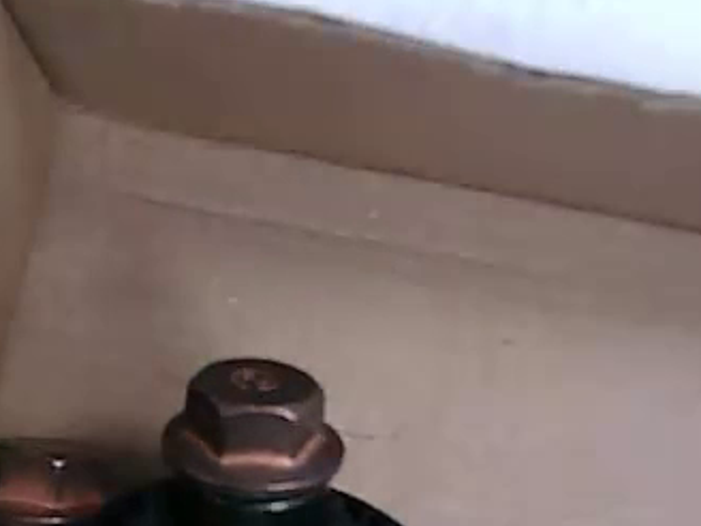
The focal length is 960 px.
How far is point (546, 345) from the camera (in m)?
0.15
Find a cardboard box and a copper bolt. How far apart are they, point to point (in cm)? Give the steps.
Cardboard box: at (426, 80), depth ≈ 10.8 cm
Copper bolt: at (253, 426), depth ≈ 11.2 cm
Gap in the image plane ≈ 4.4 cm
Depth gap = 11.2 - 10.8 = 0.4 cm
Distance = sqrt(gap in the image plane^2 + depth gap^2) = sqrt(4.4^2 + 0.4^2) = 4.4 cm
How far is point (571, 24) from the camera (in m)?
0.15
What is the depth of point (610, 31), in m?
0.15
